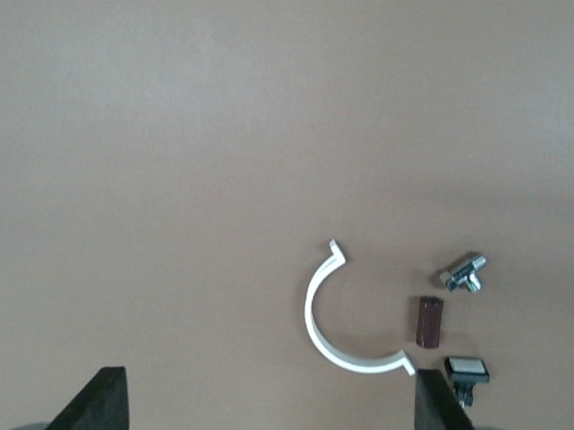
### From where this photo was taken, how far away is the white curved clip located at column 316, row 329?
62.8 cm.

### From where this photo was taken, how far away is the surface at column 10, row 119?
62.9 cm.

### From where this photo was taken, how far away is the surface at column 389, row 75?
58.1 cm.

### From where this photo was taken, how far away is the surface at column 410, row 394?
65.0 cm.

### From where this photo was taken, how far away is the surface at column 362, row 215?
61.3 cm.

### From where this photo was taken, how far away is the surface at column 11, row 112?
62.8 cm.

